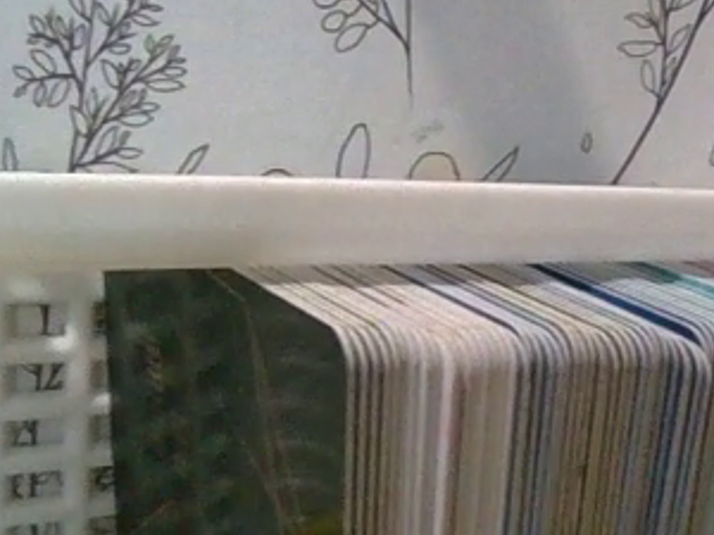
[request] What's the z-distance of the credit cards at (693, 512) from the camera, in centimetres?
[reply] 9.0 centimetres.
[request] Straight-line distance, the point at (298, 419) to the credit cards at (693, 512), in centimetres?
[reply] 4.1 centimetres.
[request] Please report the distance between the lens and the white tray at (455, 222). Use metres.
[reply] 0.090 metres.
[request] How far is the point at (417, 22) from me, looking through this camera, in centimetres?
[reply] 12.5 centimetres.
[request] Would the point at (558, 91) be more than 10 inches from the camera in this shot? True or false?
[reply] False.
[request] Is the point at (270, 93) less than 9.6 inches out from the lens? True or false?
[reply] True.
